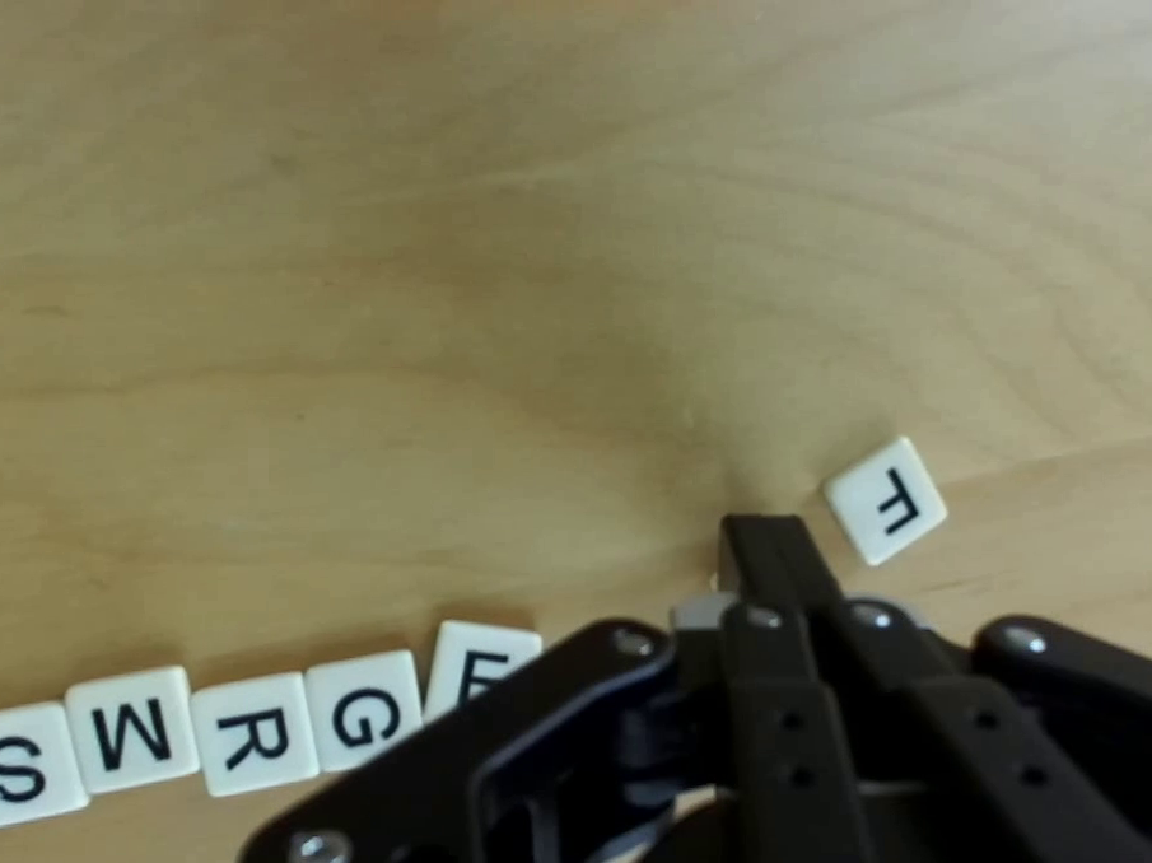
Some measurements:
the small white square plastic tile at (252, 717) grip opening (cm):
1.9
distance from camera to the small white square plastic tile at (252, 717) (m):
0.159
